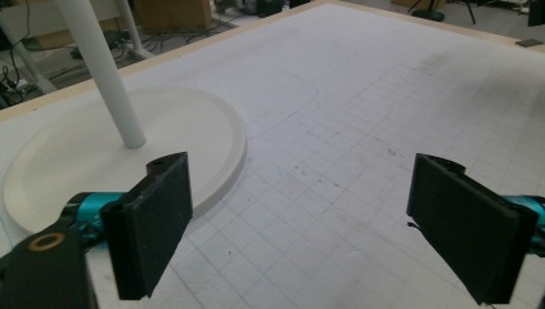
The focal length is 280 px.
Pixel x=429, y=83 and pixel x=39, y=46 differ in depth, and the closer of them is pixel x=429, y=83.
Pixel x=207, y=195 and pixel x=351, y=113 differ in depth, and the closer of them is pixel x=207, y=195.
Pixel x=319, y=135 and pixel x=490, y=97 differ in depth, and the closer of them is pixel x=319, y=135.
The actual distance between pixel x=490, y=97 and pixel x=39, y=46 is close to 252.4 cm.
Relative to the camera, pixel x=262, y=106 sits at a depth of 32.8 cm.
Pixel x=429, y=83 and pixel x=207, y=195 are 32.5 cm apart.
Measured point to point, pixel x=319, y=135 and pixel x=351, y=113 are 5.7 cm apart.
